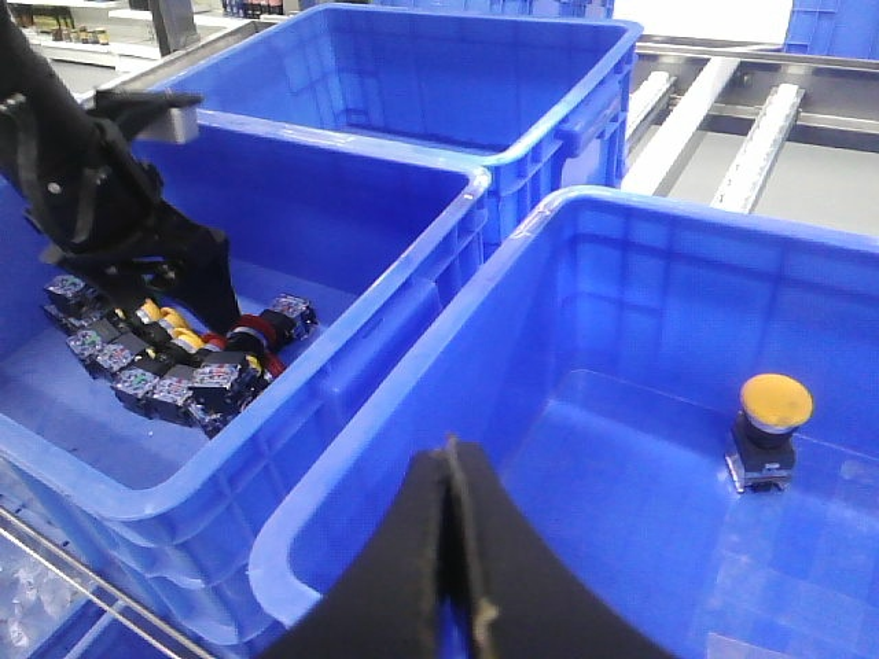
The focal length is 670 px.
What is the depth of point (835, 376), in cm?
38.8
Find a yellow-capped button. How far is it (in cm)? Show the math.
Location: (776, 401)
Edge pixels: (777, 374), (777, 431)
Apparent span = 431 − 374 = 57 px
Real span ≈ 3.3 cm
Distance = focal length × real span / apparent span = 670 × 3.3 / 57 = 38.8 cm
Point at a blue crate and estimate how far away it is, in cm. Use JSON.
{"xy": [594, 356], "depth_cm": 48.1}
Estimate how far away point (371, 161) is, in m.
0.464
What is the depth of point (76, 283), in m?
0.573
